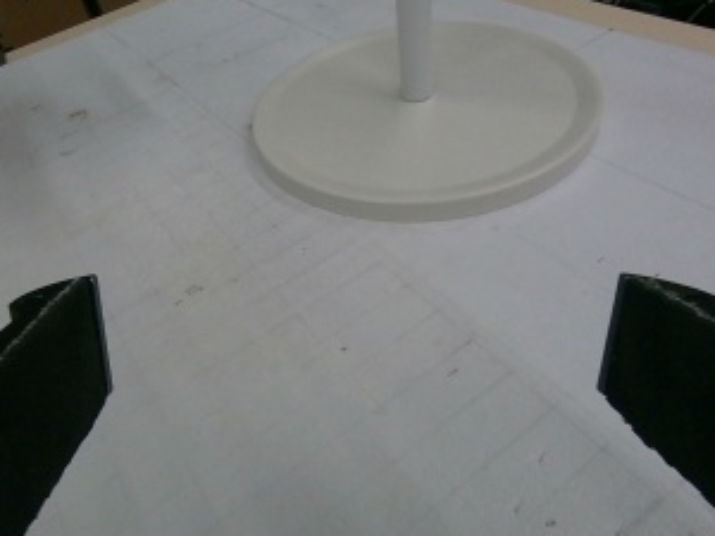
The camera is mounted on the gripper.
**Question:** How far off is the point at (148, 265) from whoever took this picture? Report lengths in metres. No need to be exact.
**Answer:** 0.26 metres

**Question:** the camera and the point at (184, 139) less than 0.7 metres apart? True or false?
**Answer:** true

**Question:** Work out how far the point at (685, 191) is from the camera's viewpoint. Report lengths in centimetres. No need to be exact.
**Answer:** 26 centimetres

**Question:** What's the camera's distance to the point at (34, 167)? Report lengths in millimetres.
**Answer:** 339 millimetres

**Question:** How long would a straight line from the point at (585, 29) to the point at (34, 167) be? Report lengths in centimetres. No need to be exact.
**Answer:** 40 centimetres

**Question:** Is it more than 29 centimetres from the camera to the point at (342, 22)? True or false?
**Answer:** true

